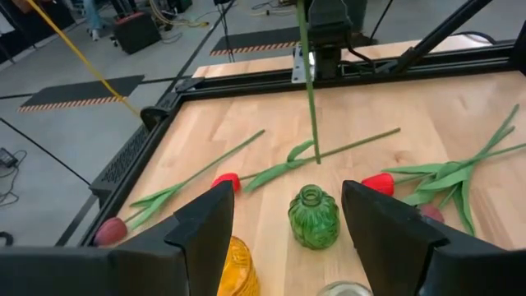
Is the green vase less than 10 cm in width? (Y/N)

Y

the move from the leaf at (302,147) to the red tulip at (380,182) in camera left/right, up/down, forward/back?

right by 9.9 cm; down by 4.8 cm; back by 7.2 cm

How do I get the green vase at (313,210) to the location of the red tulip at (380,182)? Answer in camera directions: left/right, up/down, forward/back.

right by 10.1 cm; up by 2.8 cm; forward by 4.7 cm

